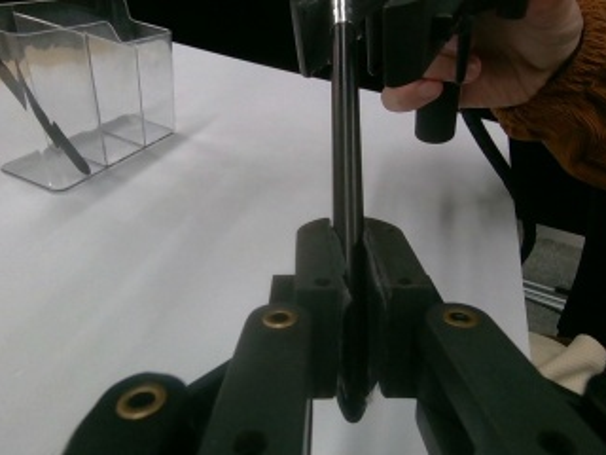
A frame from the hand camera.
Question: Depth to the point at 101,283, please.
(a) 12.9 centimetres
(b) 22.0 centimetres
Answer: b

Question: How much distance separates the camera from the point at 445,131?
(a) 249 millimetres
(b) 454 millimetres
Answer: a

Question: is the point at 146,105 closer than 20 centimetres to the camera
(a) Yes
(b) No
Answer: b

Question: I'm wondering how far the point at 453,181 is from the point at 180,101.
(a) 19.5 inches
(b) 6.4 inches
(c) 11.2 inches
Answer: c

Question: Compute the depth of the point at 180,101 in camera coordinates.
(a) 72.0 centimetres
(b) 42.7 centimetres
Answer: b

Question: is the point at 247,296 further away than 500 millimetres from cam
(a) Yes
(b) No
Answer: b

